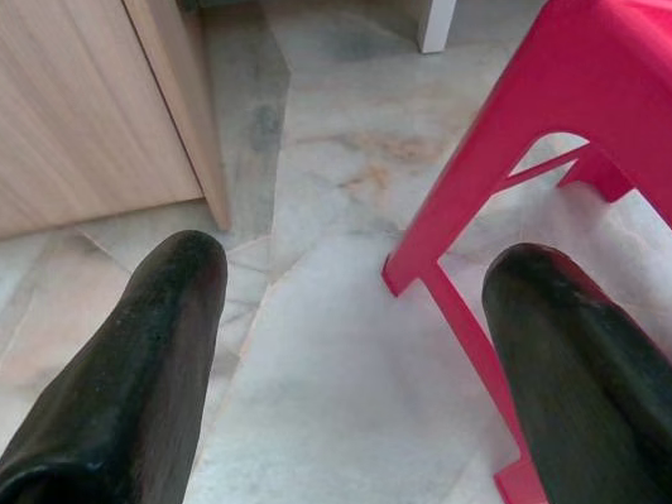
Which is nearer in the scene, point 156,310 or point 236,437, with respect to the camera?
point 156,310

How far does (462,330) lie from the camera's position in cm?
53.4

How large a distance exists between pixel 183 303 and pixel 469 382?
0.598 meters

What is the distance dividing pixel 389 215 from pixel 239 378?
30.1 centimetres

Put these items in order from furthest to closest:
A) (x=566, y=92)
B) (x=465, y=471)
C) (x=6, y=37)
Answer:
(x=465, y=471) → (x=6, y=37) → (x=566, y=92)

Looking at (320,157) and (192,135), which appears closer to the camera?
(192,135)

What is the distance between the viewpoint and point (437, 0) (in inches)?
30.05

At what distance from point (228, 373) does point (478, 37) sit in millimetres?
687

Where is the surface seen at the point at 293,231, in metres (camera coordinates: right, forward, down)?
(-0.060, 0.709, -0.030)

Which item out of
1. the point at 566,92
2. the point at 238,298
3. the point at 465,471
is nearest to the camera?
the point at 566,92

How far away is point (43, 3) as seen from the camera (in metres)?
0.355

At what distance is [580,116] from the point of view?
0.297m

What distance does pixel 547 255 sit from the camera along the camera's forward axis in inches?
3.65

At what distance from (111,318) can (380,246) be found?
2.090 feet

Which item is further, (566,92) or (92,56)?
(92,56)

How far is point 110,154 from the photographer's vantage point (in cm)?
51.3

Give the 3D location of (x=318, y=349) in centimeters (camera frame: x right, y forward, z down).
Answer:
(-2.2, 64.0, 12.0)

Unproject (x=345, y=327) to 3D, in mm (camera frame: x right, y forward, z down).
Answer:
(12, 652, 95)

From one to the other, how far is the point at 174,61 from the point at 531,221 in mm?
522

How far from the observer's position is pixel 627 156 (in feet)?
0.909

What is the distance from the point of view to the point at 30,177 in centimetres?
51.8

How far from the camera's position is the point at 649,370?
0.210 feet

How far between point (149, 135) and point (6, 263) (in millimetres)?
356
